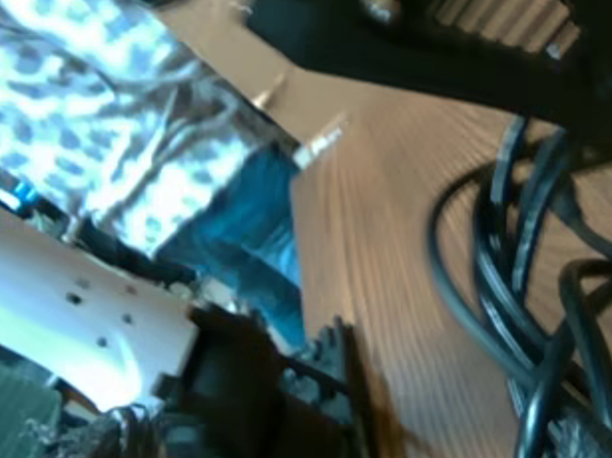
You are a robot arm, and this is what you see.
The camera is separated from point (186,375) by 14.2 in.
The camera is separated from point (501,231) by 6.0 in.
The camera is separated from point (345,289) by 24.6 in.
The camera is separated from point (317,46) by 4.8 in.
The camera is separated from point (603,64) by 4.8 in.
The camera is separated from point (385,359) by 20.1 in.
